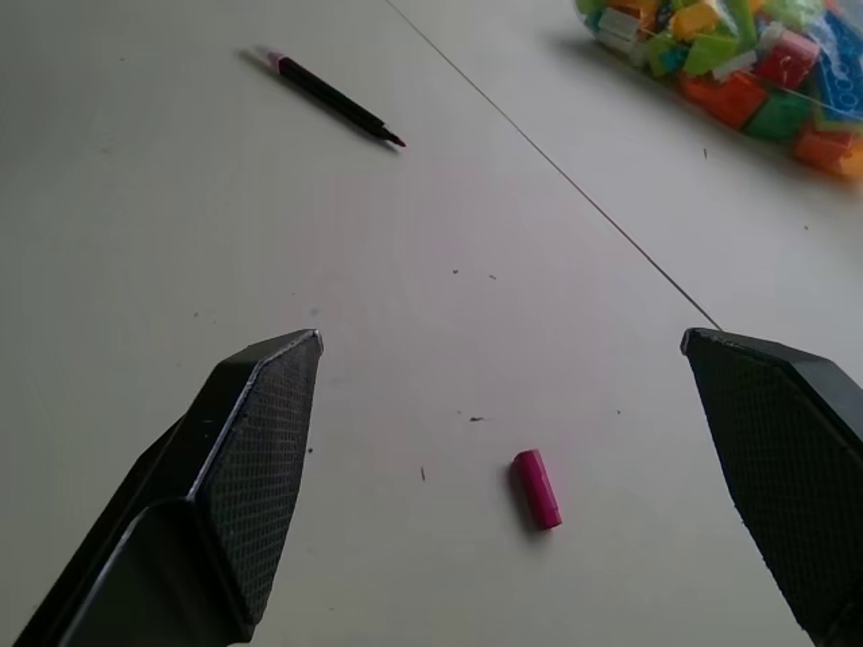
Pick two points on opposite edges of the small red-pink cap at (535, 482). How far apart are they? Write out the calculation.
Real size ≈ 3.1 cm
Edge pixels: (524, 451), (552, 527)
Apparent size = √((552 − 524)² + (527 − 451)²) = 81 px
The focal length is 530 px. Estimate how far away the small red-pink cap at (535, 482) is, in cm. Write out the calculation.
Distance = focal length × real size ÷ apparent size = 530 × 3.1 ÷ 81 = 20.3 cm
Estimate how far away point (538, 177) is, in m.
0.360
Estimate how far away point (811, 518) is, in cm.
6.7
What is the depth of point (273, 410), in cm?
7.8
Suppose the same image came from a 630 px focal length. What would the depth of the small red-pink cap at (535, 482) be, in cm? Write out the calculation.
Distance = focal length × real size ÷ apparent size = 630 × 3.1 ÷ 81 = 24.1 cm
